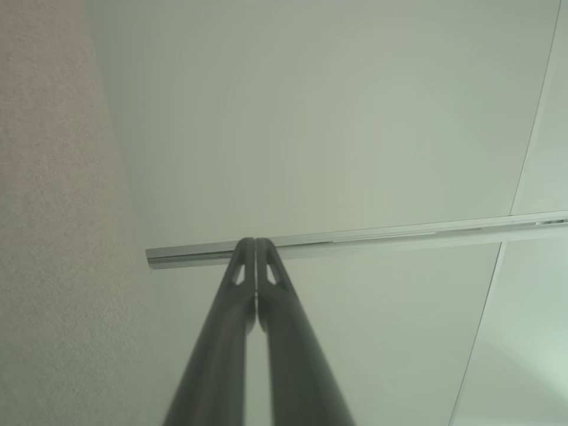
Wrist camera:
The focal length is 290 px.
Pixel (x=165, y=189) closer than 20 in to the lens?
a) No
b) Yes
a
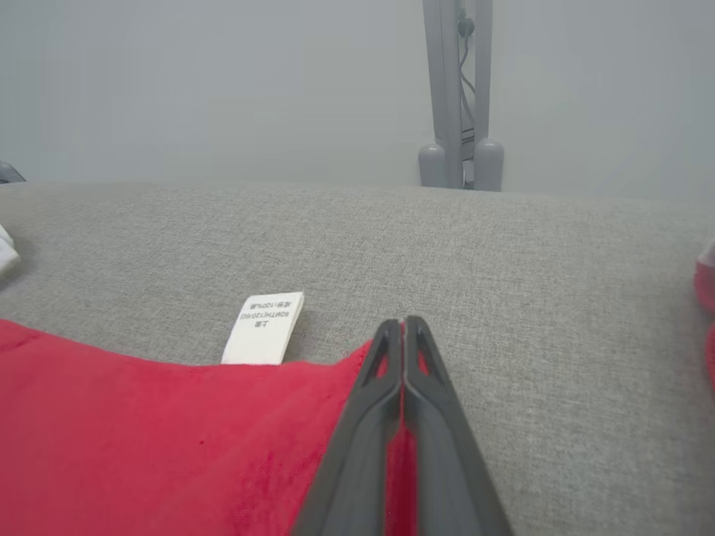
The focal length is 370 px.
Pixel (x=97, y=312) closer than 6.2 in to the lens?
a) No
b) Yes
a
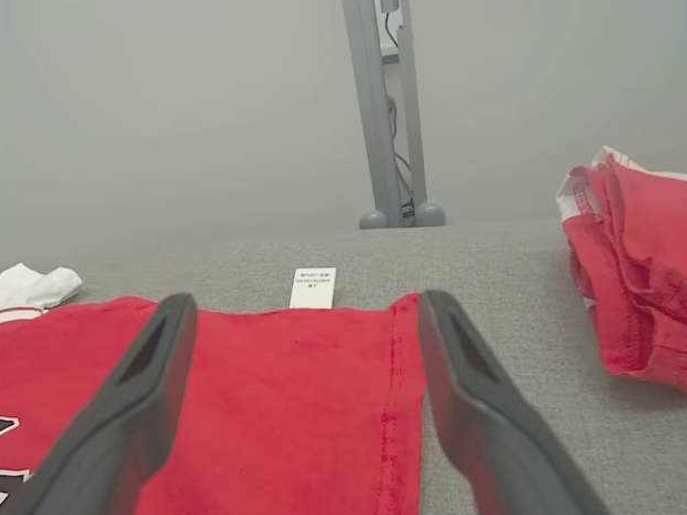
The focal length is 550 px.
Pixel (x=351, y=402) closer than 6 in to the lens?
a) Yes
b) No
b
